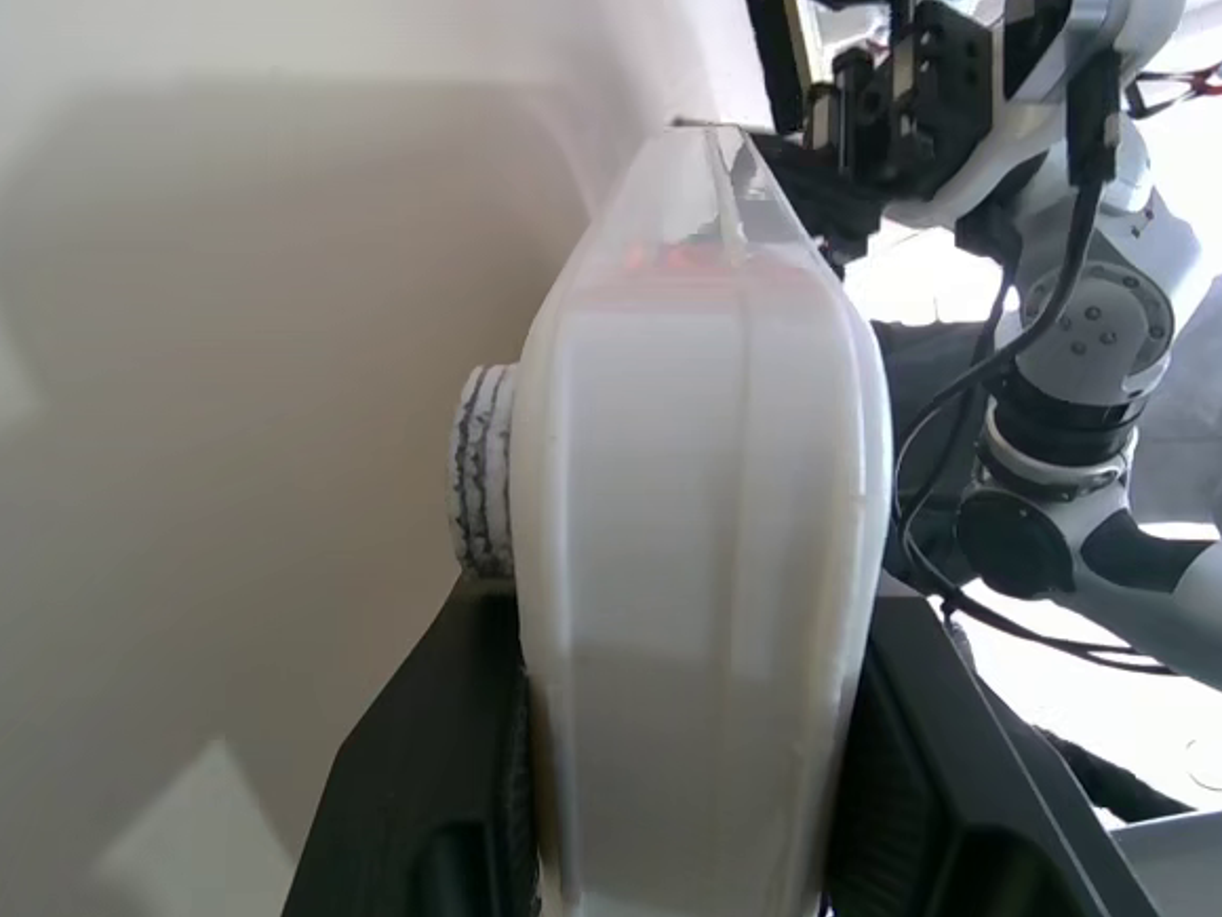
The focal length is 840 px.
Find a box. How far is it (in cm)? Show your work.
Position in the image: (702, 525)
Endpoints: (517, 568), (879, 568)
Apparent span = 879 - 517 = 362 px
True span ≈ 2.7 cm
Distance from the camera = focal length * true span / apparent span = 840 * 2.7 / 362 = 6.3 cm
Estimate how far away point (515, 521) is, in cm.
6.3
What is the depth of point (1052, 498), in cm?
35.0
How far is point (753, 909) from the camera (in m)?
0.071
